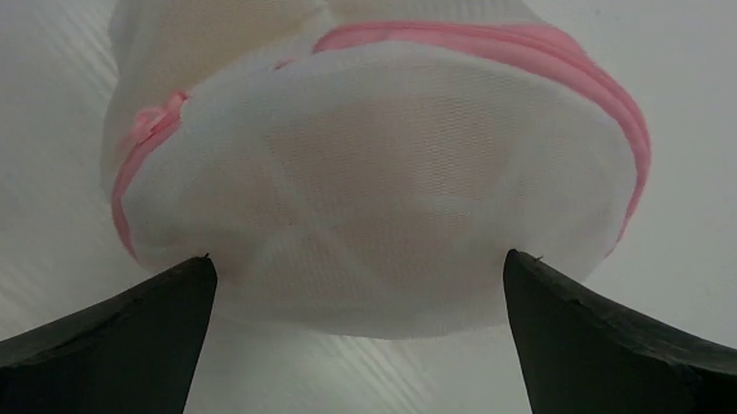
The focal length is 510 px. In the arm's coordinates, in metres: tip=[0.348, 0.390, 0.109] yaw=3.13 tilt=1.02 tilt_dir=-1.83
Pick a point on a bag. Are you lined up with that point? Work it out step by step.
Bag: pixel (374, 170)
Going straight down, the gripper lands at: (358, 265)
Error right in the image ~ -0.004 m
Error up in the image ~ 0.024 m
Image right, in the arm's axes = (cos(yaw), sin(yaw)) = (cos(3.13), sin(3.13)) = (-1.000, 0.012)
Image up, in the arm's axes = (-sin(yaw), cos(yaw)) = (-0.012, -1.000)
Move = error right * image right + error up * image up = -0.004 * (-1.000, 0.012) + 0.024 * (-0.012, -1.000) = (0.004, -0.024) m
Goal = tip + move = (0.348, 0.390) + (0.004, -0.024) = (0.352, 0.366) m
Length of the move = sqrt(0.004**2 + (-0.024)**2) = 0.024 m
Lined up (within 0.02 m)? 0.024 >= 0.02, so no
